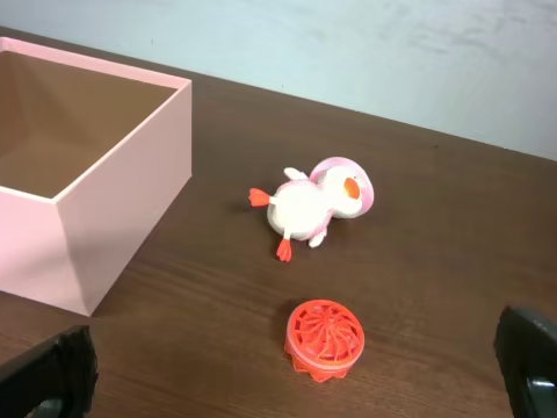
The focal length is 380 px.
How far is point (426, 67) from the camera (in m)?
0.541
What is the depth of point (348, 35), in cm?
53.8
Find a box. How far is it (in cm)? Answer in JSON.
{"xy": [50, 128], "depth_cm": 39.3}
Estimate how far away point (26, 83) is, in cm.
36.6
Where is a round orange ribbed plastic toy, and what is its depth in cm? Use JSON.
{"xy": [323, 329], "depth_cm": 24.9}
